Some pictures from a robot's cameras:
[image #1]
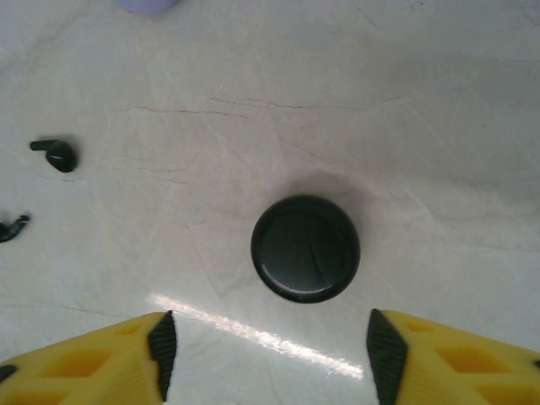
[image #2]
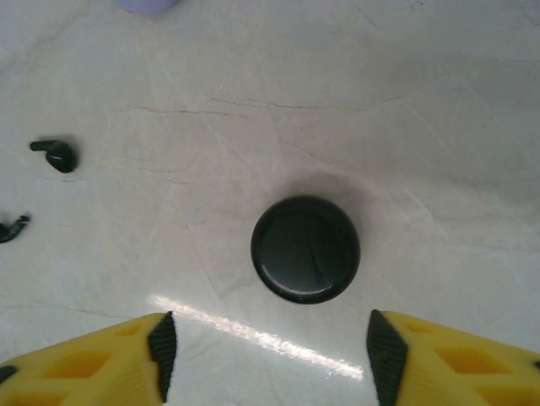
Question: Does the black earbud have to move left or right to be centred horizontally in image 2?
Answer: Right

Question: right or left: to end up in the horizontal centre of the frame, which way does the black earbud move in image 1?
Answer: Right

